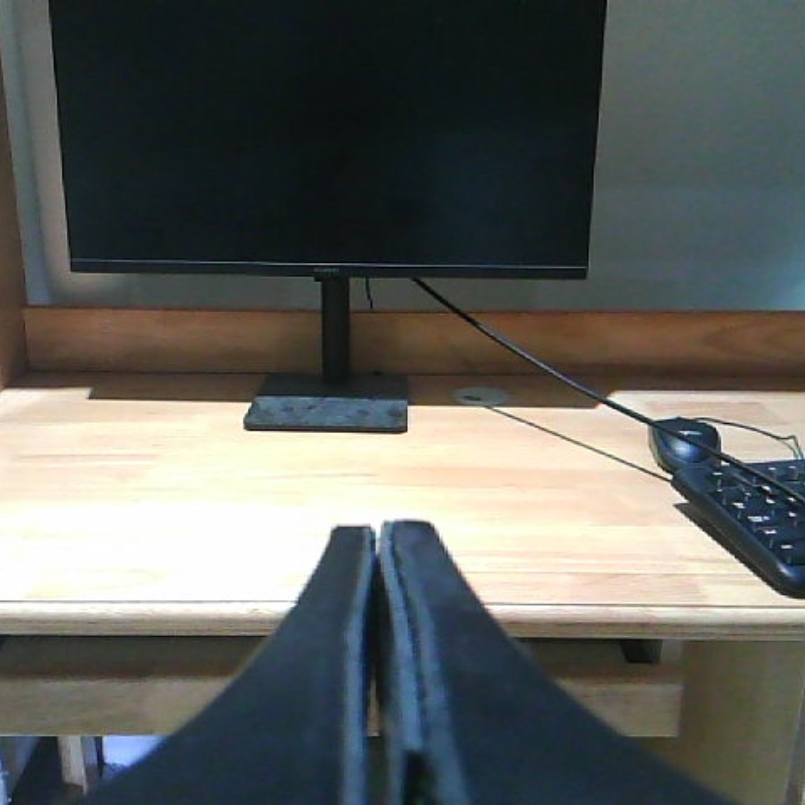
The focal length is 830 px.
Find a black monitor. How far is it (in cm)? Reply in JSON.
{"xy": [327, 136], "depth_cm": 85.3}
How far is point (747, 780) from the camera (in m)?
0.704
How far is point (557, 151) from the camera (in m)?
0.855
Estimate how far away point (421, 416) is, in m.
0.902
